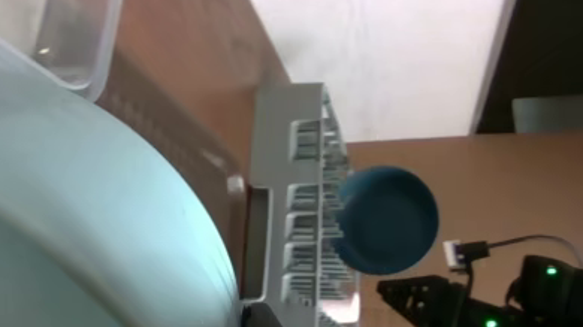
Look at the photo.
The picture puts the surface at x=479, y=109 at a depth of 42.7 inches.
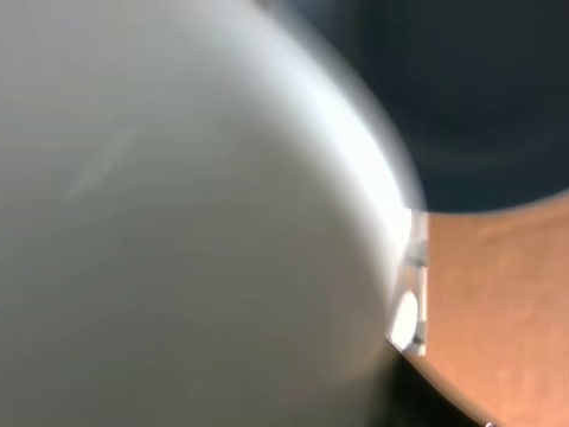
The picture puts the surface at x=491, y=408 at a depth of 22.4 inches.
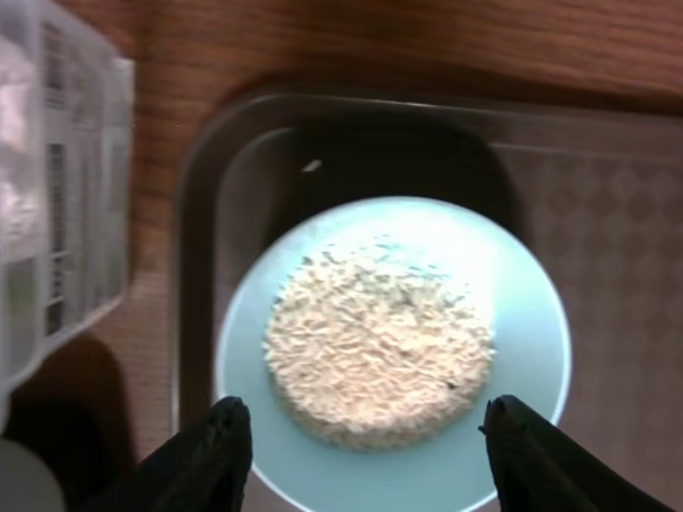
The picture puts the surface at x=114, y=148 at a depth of 6.8 inches.
